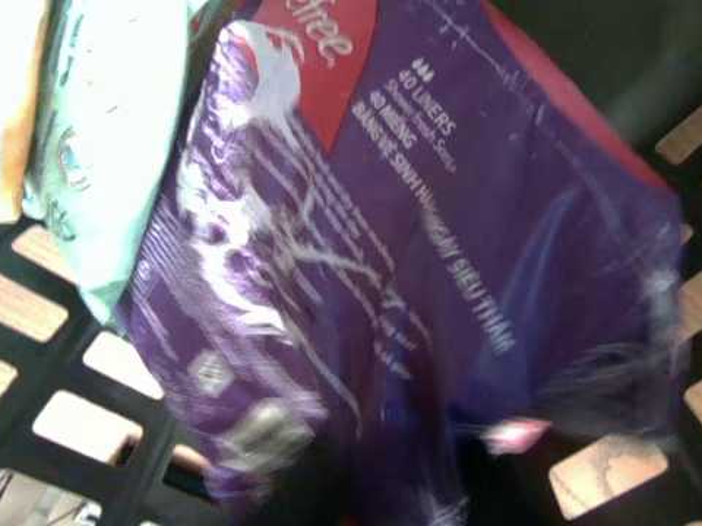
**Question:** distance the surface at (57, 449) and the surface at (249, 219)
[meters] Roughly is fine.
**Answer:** 0.09 m

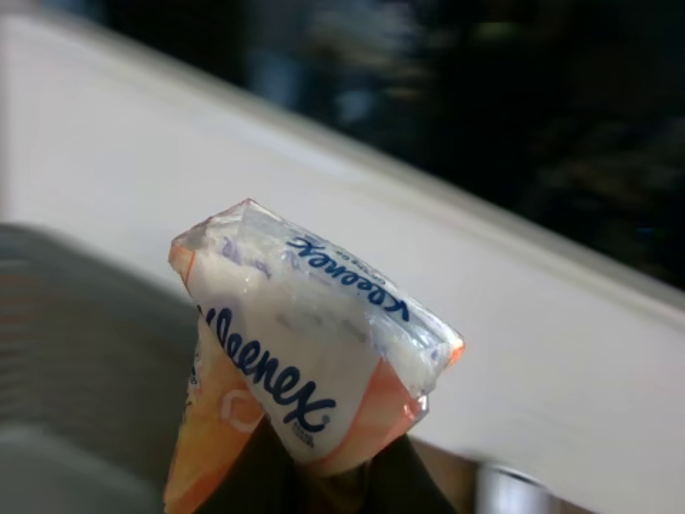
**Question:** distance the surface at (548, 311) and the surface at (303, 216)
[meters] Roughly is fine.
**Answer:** 0.31 m

